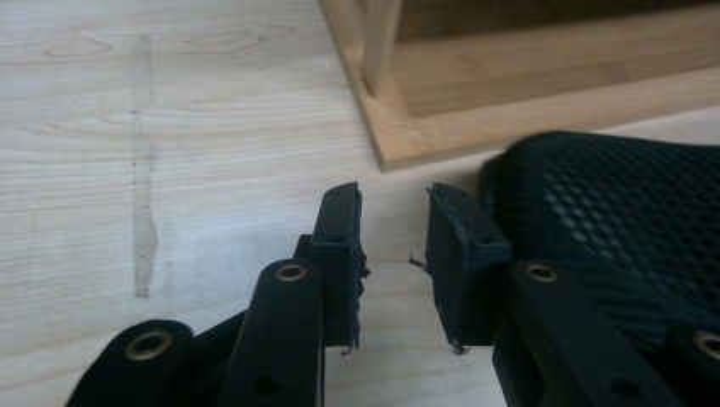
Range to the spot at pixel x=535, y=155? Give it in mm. approximately 118 mm
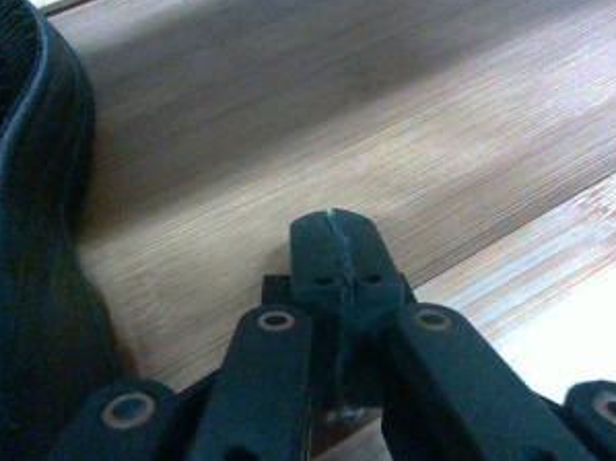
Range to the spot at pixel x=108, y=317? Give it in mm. approximately 115 mm
